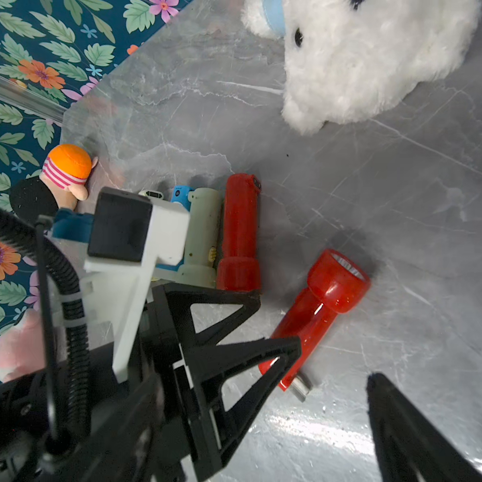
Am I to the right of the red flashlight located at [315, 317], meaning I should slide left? no
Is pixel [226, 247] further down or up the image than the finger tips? up
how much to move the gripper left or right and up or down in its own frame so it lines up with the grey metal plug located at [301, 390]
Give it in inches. right by 1.5, down by 5.6
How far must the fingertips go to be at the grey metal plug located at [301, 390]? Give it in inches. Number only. 7.0
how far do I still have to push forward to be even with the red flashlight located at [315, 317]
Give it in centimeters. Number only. 10.8
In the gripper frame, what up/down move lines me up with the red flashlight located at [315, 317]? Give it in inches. down by 2.7
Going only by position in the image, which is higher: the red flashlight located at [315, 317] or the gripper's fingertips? the red flashlight located at [315, 317]
